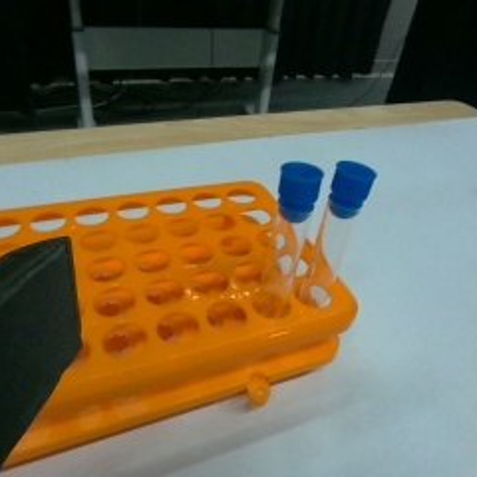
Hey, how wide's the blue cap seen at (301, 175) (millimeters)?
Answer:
14 mm
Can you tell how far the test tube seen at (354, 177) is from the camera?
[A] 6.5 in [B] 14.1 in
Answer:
A
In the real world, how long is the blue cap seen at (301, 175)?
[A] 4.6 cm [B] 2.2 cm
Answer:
B
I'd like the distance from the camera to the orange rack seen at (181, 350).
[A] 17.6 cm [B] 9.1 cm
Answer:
A
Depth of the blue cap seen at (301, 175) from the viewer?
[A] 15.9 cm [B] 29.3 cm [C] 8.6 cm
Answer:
A
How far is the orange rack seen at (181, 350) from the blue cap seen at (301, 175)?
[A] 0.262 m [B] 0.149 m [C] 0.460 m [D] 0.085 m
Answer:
D
